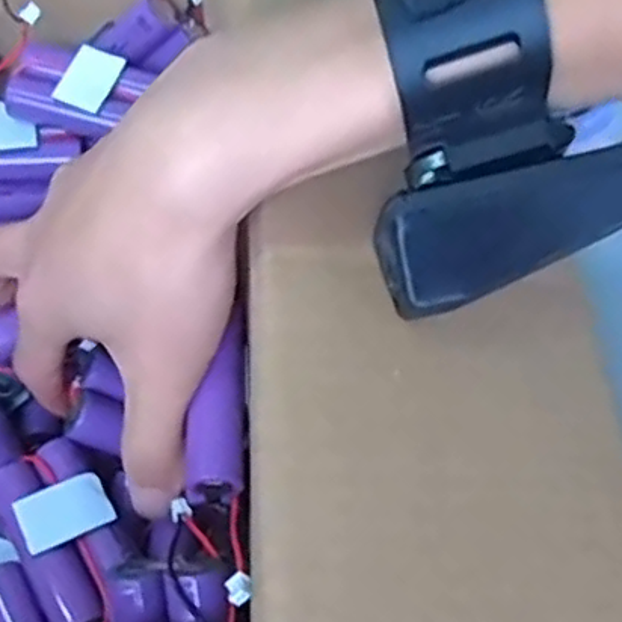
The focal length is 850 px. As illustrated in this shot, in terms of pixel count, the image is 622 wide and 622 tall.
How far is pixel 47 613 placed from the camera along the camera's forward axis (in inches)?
10.58

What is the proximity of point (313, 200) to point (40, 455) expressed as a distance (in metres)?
0.14

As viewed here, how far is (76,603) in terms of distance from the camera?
270mm

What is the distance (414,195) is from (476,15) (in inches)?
1.68

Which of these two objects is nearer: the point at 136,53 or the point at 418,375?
the point at 418,375

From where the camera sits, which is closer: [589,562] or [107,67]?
[589,562]

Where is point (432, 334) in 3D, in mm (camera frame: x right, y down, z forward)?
(33, 7, 233)

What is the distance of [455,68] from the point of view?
0.20 m

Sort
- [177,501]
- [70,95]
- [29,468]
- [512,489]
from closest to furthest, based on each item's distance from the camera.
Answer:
[512,489]
[177,501]
[29,468]
[70,95]

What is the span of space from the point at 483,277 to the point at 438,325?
20 millimetres

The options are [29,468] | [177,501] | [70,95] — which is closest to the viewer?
[177,501]

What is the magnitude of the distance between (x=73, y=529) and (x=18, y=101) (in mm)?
189

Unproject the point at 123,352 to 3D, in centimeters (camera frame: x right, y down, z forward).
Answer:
(-5.8, 1.3, 25.8)

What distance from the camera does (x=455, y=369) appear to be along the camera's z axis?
0.756 ft

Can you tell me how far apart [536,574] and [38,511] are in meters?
0.16

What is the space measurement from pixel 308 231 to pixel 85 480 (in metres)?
0.12

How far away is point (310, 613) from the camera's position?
18.7cm

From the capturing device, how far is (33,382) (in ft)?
1.00

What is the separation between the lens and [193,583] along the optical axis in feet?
0.78

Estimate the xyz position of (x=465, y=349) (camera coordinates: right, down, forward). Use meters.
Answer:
(0.042, 0.011, 0.235)

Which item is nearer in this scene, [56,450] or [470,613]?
[470,613]

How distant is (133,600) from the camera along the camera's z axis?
9.56 inches

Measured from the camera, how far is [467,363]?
0.23m
